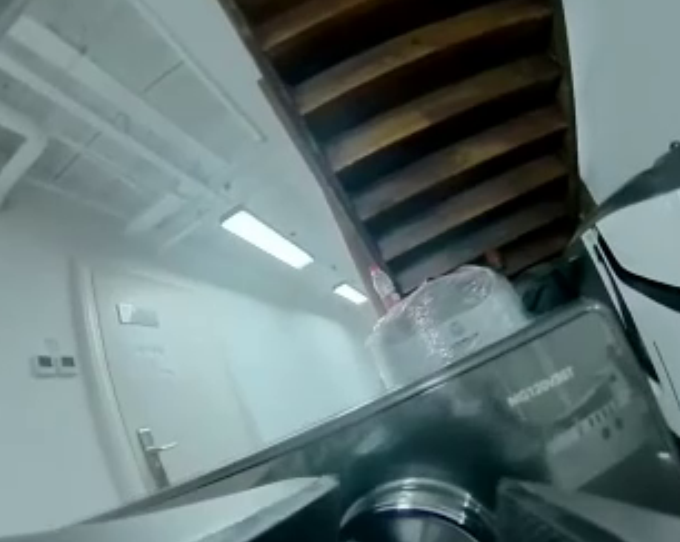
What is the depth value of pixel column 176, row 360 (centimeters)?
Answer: 196 centimeters
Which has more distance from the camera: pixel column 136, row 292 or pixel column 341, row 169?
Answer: pixel column 136, row 292
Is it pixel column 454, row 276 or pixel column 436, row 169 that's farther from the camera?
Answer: pixel column 436, row 169
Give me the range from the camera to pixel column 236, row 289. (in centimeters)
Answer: 301 centimeters
